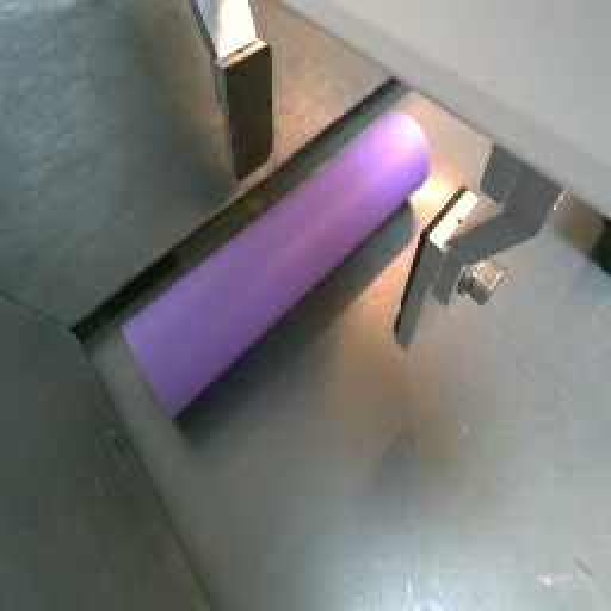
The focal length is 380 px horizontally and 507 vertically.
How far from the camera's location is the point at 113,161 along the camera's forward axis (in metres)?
0.163

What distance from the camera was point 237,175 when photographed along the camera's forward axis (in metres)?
0.181

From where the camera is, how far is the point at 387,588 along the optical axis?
4.81 inches

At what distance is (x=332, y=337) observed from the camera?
0.165 m

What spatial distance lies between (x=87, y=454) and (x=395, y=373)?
0.116m

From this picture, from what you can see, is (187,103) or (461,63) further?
(187,103)

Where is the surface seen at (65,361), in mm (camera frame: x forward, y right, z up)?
(141, -89, -15)

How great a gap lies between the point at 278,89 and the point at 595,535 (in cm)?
19.9

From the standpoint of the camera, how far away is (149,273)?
179 millimetres

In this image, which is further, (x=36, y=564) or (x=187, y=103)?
(x=187, y=103)

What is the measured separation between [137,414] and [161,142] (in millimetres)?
92

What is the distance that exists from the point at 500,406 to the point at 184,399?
12.4 cm

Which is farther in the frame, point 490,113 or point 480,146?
point 480,146

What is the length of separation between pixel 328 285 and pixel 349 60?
114 millimetres

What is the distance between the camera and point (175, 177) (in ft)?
0.573

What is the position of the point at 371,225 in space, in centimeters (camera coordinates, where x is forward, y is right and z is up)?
(17.2, 3.3, 2.8)

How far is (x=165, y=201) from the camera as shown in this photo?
6.80 inches

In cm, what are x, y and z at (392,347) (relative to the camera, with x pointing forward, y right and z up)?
(16.3, 4.1, -1.3)

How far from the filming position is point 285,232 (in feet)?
0.497

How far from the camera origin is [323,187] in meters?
0.161

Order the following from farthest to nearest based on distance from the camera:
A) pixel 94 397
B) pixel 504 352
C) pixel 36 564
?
pixel 504 352 > pixel 94 397 > pixel 36 564

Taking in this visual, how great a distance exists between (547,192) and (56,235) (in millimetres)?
172

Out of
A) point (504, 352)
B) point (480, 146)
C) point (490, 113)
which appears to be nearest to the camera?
point (490, 113)
